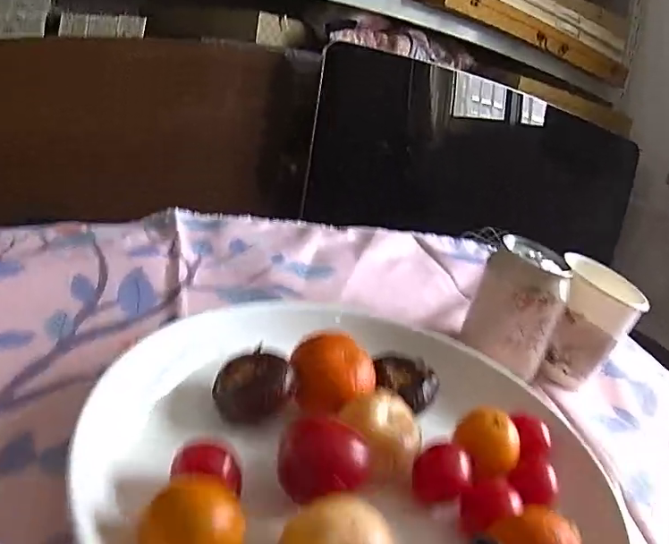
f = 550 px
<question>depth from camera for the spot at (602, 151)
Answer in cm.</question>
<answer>Along the camera's viewing axis, the spot at (602, 151) is 131.6 cm out.</answer>
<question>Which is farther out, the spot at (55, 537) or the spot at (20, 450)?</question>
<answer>Of the pair the spot at (55, 537) and the spot at (20, 450), the one farther out is the spot at (20, 450).</answer>
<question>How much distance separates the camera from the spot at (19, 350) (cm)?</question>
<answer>The spot at (19, 350) is at a depth of 27.5 cm.</answer>
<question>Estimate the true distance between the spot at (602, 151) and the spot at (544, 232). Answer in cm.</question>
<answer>The vector from the spot at (602, 151) to the spot at (544, 232) has a length of 28.8 cm.</answer>
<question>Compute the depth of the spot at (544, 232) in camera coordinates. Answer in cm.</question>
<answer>Measured from the camera, the spot at (544, 232) is 133.0 cm away.</answer>
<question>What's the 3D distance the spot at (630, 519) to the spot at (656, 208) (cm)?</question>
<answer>In the real scene, the spot at (630, 519) and the spot at (656, 208) are separated by 140.5 cm, point to point.</answer>
